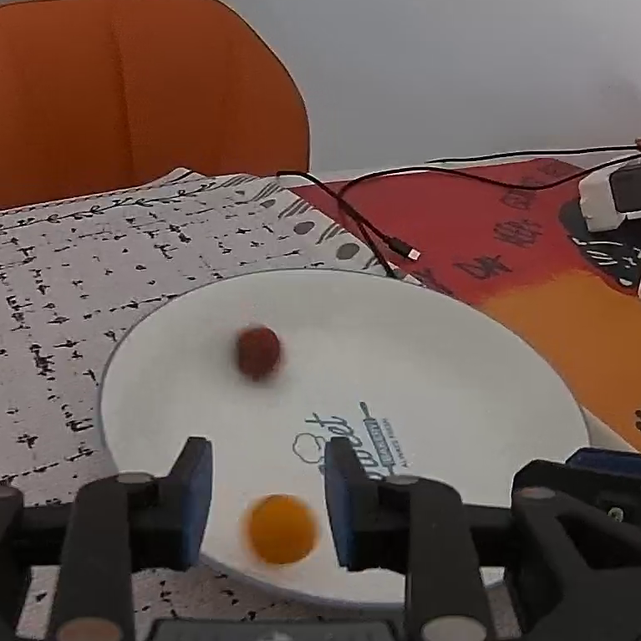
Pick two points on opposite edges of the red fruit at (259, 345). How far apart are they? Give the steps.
Actual size: about 2.7 cm
Edges: (259, 326), (259, 380)
Apparent size = 380 - 326 = 54 px
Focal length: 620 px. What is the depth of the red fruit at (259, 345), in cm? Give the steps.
Depth = focal length * actual size / apparent size = 620 * 2.7 / 54 = 31.0 cm
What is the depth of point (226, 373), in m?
0.297
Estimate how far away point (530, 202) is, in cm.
61.7
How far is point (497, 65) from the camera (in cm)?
87.5
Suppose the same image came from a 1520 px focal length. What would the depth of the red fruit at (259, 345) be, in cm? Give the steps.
Depth = focal length * actual size / apparent size = 1520 * 2.7 / 54 = 76.0 cm
